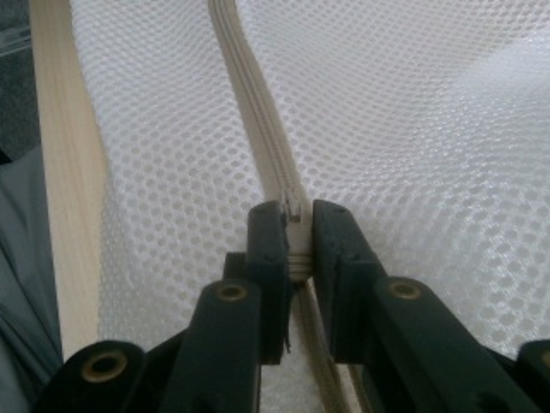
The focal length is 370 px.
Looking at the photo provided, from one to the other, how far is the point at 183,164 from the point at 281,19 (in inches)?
3.85

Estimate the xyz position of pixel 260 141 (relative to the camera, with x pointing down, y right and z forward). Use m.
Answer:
(-0.021, -0.005, 0.124)

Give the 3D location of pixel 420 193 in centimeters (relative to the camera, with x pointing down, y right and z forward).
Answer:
(-0.4, 4.3, 11.2)

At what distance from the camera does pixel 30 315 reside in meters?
0.217

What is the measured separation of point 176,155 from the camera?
0.391 feet

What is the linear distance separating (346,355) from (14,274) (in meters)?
0.219

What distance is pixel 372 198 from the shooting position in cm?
11.6

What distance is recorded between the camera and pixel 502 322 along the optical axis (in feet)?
0.295

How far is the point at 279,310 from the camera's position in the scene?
0.075 metres

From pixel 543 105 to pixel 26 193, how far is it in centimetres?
26.9

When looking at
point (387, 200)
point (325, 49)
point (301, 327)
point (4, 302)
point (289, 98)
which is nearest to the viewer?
point (301, 327)

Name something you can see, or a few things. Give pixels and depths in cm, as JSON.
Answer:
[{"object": "zipper", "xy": [243, 78], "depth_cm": 14.7}]

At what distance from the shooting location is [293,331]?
3.72 inches

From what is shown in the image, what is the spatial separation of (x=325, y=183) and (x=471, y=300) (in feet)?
0.170

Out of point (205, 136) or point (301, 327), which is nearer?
point (301, 327)

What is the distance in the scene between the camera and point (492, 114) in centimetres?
13.5

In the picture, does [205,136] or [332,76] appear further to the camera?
[332,76]

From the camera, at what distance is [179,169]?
11.6 cm
